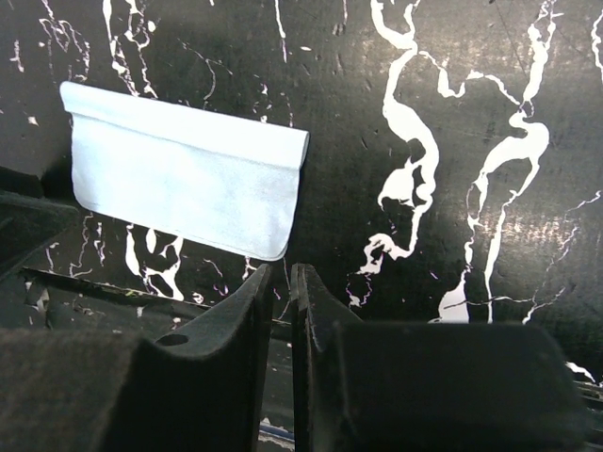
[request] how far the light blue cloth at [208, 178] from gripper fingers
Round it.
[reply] approx. 3in
